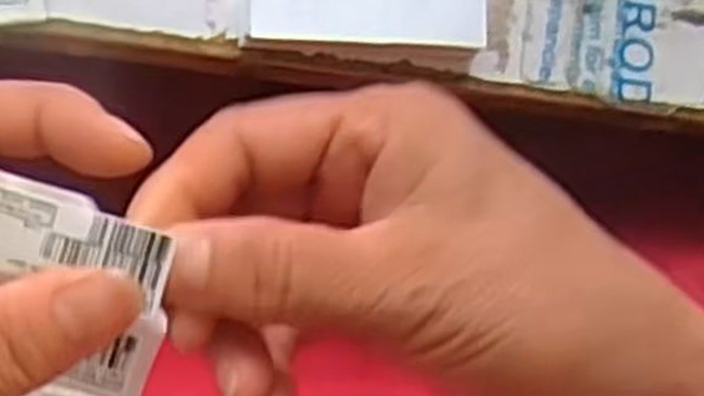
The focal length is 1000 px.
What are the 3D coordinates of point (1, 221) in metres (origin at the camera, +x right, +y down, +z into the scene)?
(-0.071, 0.005, 0.198)

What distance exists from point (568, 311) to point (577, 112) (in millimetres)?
154

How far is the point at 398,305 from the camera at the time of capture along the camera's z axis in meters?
0.208

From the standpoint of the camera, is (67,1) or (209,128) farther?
(67,1)

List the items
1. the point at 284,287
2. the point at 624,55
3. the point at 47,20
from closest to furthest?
1. the point at 284,287
2. the point at 47,20
3. the point at 624,55

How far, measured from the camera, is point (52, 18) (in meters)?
0.307

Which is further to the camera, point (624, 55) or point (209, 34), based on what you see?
point (624, 55)

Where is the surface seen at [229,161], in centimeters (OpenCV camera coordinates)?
(-2.8, -0.8, 22.7)

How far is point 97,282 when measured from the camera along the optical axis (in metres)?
0.196

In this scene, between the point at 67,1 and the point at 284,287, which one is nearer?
the point at 284,287

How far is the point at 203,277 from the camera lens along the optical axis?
0.210 meters

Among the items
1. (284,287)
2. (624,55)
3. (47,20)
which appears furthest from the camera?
(624,55)

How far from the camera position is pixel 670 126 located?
36.4 cm

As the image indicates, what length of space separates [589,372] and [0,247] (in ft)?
0.411

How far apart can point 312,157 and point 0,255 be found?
0.240 feet

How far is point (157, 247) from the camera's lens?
0.682 ft

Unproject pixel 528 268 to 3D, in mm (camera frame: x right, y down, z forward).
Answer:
(37, 15, 214)

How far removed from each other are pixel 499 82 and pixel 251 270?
0.537 ft

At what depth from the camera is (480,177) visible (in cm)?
22.2

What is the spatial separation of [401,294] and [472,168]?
34 mm

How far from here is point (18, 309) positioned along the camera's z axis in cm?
19.4

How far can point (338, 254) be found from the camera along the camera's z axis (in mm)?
209
